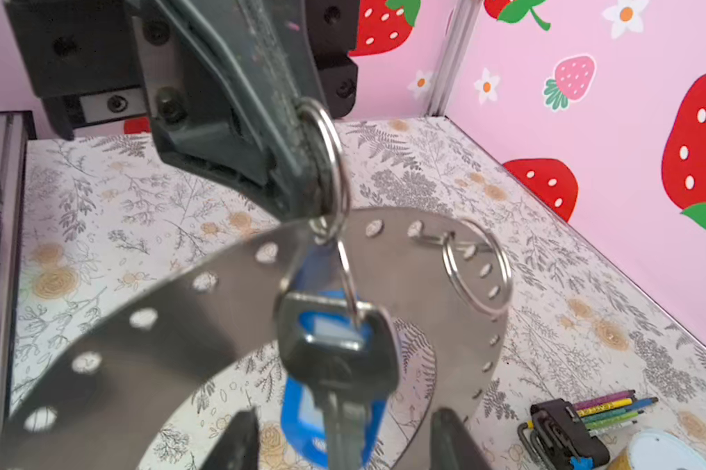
Starting from the current fingertip position, how should the arm move in the gripper frame to reach the keys @ 335,344? Tell me briefly. -> Looks like 0.1 cm left, 2.4 cm up and 0.0 cm forward.
